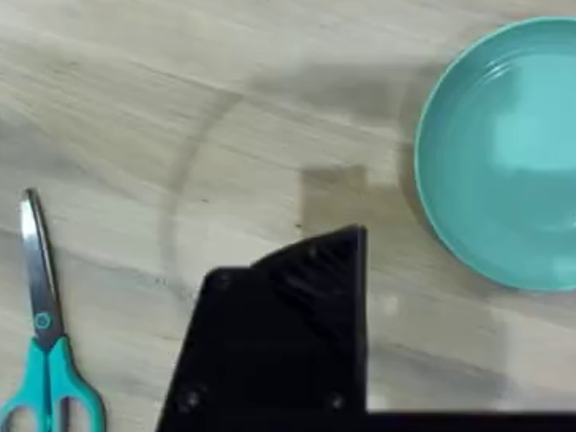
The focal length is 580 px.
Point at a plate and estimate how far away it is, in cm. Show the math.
Pixel: (554, 140)
Edges: (552, 18), (552, 290)
Apparent size = 290 - 18 = 272 px
True size ~ 17.7 cm
Depth = focal length * true size / apparent size = 580 * 17.7 / 272 = 37.7 cm
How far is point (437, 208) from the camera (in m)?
0.389
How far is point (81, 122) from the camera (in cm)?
40.2
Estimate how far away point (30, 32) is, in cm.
39.6
